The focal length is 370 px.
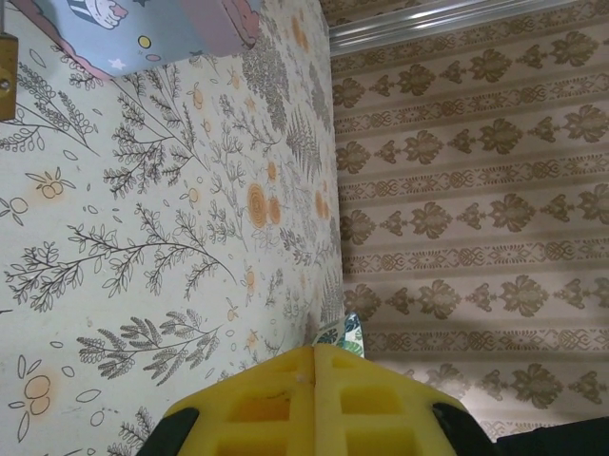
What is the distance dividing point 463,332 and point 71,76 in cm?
64.0

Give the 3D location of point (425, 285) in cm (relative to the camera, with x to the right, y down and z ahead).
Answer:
(20.9, 10.1, 65.5)

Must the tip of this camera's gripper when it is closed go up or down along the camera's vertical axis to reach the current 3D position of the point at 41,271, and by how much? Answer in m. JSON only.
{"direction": "up", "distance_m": 0.019}

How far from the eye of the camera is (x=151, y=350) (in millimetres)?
185

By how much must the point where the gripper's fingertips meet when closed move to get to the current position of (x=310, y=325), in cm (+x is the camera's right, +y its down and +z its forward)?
(0.2, 8.1, 34.9)

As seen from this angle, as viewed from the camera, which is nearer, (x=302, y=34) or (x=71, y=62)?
(x=71, y=62)

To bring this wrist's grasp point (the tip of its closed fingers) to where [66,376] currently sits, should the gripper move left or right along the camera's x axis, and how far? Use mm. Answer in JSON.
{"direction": "left", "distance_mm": 94}

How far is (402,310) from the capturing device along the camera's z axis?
660 mm

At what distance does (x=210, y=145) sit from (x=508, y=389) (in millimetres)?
602

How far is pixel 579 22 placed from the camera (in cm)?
65.4

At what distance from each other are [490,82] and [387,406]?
0.758 meters

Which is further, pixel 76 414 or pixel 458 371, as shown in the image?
pixel 458 371

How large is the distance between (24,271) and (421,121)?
69.8cm

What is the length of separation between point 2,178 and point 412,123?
2.263 feet

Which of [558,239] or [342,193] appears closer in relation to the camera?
[558,239]

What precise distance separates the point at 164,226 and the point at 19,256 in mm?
79

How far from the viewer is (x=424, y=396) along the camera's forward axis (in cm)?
6.6

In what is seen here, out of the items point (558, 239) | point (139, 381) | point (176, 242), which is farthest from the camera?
point (558, 239)

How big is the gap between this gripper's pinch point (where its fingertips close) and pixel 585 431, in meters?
0.089

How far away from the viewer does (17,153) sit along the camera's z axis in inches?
5.11

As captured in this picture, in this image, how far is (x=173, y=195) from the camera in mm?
213

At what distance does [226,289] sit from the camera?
26.3 cm

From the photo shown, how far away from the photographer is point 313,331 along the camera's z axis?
0.454 m

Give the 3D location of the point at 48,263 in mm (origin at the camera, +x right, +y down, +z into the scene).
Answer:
(-97, 13, 137)

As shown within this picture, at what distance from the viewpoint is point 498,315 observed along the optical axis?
614 mm

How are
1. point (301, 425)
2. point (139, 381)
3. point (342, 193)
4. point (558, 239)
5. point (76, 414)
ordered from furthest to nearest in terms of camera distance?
point (342, 193) → point (558, 239) → point (139, 381) → point (76, 414) → point (301, 425)

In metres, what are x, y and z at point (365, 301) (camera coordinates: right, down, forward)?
(0.107, 0.134, 0.681)
